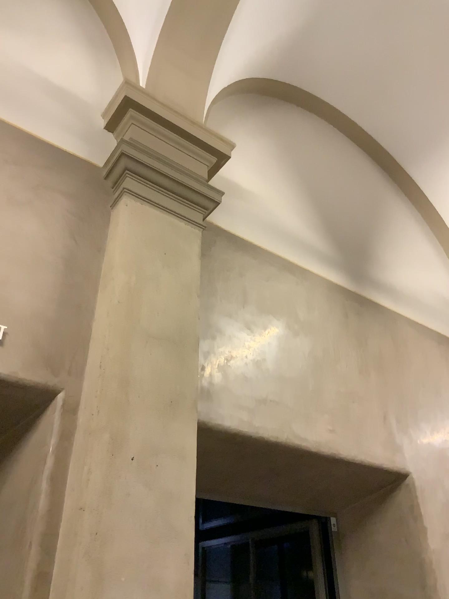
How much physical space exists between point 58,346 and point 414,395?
115 inches

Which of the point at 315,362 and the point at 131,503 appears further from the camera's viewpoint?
the point at 315,362

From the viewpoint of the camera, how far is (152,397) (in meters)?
2.34

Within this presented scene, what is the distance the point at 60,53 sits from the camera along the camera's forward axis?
11.2ft

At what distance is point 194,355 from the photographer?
8.68 feet

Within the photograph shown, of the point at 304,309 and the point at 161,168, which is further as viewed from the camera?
the point at 304,309

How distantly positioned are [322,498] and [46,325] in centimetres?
235

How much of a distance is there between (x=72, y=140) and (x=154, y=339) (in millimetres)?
1437

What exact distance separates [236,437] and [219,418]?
16 cm

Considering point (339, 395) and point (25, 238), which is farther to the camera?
point (339, 395)

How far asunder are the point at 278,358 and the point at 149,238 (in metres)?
1.18

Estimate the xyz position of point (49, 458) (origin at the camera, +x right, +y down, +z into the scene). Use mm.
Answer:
(-739, 699, 2113)

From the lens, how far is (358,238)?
4781 millimetres

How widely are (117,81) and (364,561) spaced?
12.6 feet

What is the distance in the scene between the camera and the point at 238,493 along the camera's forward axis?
327 cm

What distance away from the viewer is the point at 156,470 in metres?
2.19

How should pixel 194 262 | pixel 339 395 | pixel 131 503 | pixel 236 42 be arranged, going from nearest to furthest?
pixel 131 503 < pixel 194 262 < pixel 339 395 < pixel 236 42

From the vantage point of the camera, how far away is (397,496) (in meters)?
3.53

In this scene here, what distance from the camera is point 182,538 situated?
209cm

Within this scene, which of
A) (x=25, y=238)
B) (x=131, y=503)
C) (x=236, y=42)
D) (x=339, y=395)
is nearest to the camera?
(x=131, y=503)

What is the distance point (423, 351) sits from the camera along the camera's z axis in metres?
4.48

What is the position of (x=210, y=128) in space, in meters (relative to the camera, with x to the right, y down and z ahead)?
(-0.11, -1.40, 4.24)

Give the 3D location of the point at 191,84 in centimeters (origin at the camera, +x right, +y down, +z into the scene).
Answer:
(-24, -157, 374)
